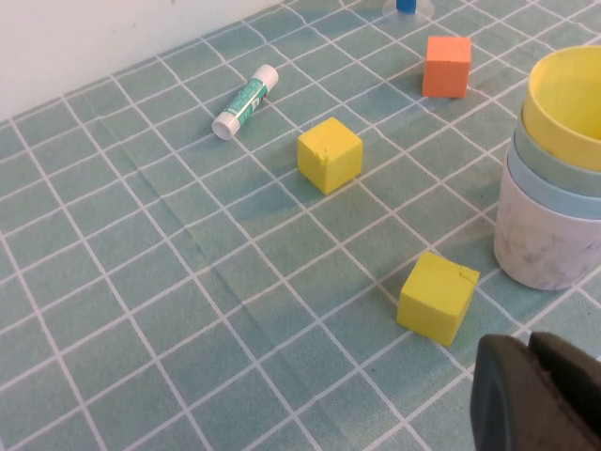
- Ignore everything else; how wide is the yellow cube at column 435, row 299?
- About 1.4 inches
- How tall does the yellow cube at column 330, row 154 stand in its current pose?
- About 1.5 inches
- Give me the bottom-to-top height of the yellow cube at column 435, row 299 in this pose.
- About 1.4 inches
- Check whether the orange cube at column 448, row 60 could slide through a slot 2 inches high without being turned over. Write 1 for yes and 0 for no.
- 1
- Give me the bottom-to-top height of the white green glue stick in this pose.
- About 0.7 inches
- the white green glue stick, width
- About 0.7 inches
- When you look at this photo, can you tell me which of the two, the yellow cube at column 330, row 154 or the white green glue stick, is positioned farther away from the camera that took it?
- The white green glue stick
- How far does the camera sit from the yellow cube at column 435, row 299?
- About 12.9 inches
